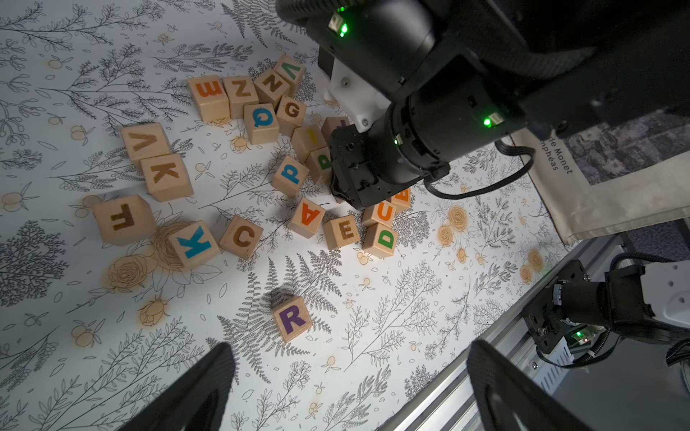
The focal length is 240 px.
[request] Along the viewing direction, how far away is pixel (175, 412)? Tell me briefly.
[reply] Close to 0.069 m.
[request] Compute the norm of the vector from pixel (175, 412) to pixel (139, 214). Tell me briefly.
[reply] Approximately 0.190 m.
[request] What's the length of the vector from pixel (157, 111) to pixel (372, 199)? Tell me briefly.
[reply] 0.243 m or so.
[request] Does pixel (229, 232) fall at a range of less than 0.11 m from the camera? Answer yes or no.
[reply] No.
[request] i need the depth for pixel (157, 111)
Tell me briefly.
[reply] Pixel (157, 111) sits about 0.252 m away.
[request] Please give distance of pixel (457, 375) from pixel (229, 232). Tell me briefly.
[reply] Around 0.328 m.
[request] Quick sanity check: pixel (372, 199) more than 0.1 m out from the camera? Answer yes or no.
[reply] Yes.
